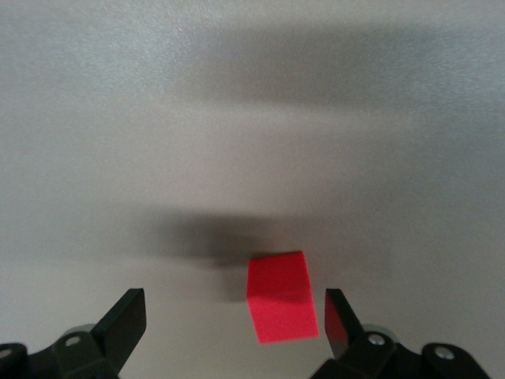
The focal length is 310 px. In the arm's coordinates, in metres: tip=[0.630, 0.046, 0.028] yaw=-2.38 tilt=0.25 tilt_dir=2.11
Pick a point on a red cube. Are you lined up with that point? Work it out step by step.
Red cube: at (282, 297)
Spot straight below the gripper: (241, 272)
Offset right in the picture ≈ 0.025 m
Offset up in the picture ≈ 0.011 m, after correcting for the viewing angle (in raw pixels, the point is below the landing spot)
Picture right, in the arm's axes = (cos(yaw), sin(yaw)) = (cos(-2.38), sin(-2.38)) = (-0.724, -0.690)
Picture up, in the arm's axes = (-sin(yaw), cos(yaw)) = (0.690, -0.724)
Move = offset right · picture right + offset up · picture up = 0.025 · (-0.724, -0.690) + 0.011 · (0.690, -0.724) = (-0.011, -0.025) m
Target = tip + move = (0.630, 0.046) + (-0.011, -0.025) = (0.619, 0.021) m
Length of the move = √((-0.011)² + (-0.025)²) = 0.027 m
Lined up (within 0.02 m)? 0.027 ≥ 0.02, so no
